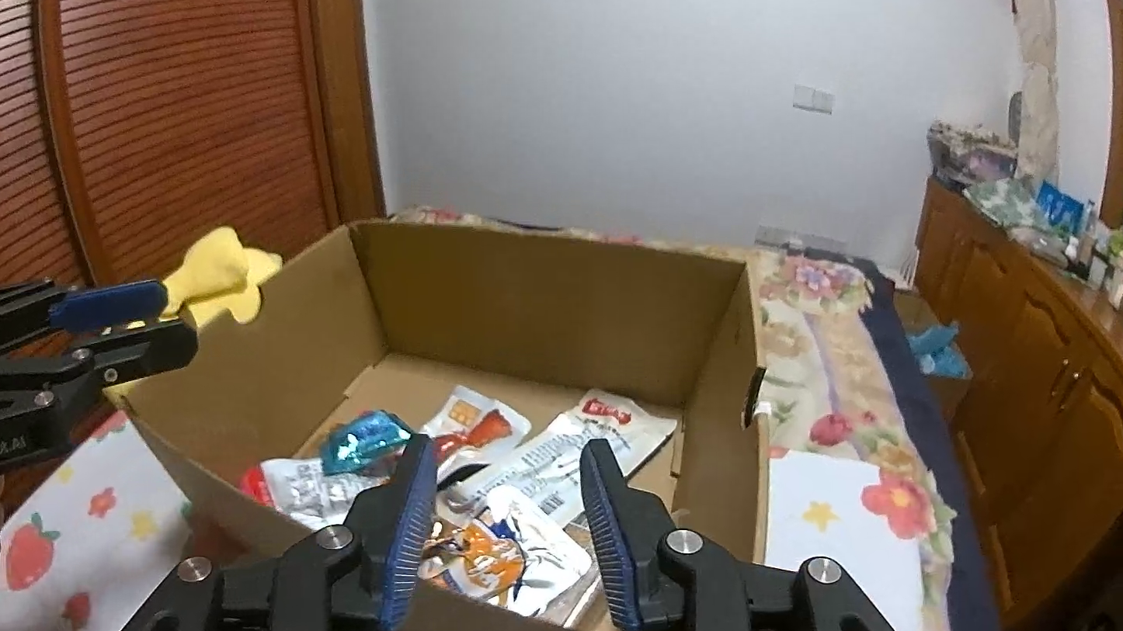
Q1. need width of the shiny blue wrapper seen at (363, 435)
A1. 3 centimeters

Q2. So which is further, the shiny blue wrapper seen at (363, 435) or the yellow plush toy seen at (220, 272)?
A2. the yellow plush toy

Q3. If you measured from the camera, would the wooden louvred wardrobe seen at (155, 43) or the open cardboard box seen at (551, 292) be closer?
A3. the open cardboard box

Q4. Compute the norm of the vector from the open cardboard box seen at (551, 292) to the wooden louvred wardrobe seen at (155, 43).
A4. 94 centimeters

Q5. What's the length of the vector from the yellow plush toy seen at (220, 272) to the shiny blue wrapper seen at (363, 435)?
A5. 56 centimeters

Q6. Where along the depth axis is the red label seen at (605, 410), counting from the camera?
A6. 34 centimeters

